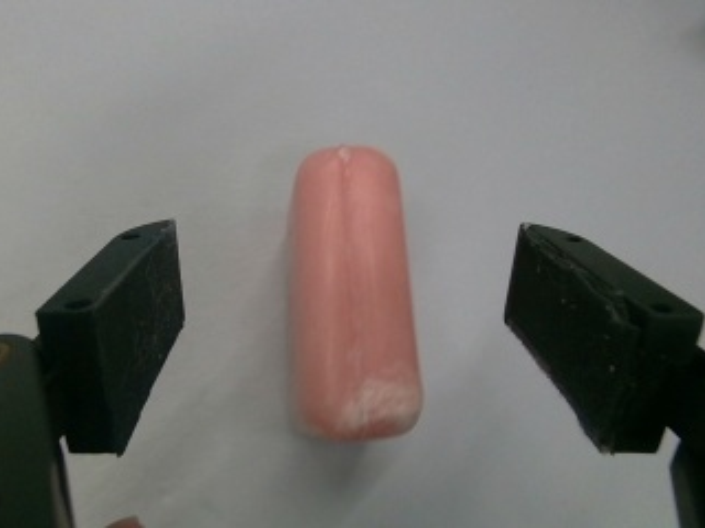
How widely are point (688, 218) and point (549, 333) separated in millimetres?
154

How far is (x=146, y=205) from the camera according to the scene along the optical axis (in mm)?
167

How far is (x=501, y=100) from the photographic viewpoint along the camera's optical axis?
210 mm

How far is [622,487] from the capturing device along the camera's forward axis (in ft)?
0.540

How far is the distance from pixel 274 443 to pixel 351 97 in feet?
0.450

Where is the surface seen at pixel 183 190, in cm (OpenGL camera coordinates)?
(-6.3, 2.7, -17.2)

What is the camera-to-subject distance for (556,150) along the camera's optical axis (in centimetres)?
20.6

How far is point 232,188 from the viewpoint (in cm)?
17.6

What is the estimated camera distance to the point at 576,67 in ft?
0.730

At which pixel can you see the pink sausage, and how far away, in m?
[353,306], 0.115 m

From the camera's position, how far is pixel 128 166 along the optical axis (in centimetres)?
17.1

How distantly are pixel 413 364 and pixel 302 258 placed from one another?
0.038m

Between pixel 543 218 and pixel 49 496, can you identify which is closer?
pixel 49 496

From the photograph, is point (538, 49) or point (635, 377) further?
point (538, 49)

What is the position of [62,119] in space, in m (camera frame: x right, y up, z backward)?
(-0.110, 0.055, -0.172)

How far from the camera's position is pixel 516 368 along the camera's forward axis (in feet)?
0.566

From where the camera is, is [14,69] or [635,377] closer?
[635,377]

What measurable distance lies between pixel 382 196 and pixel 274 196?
0.064 m
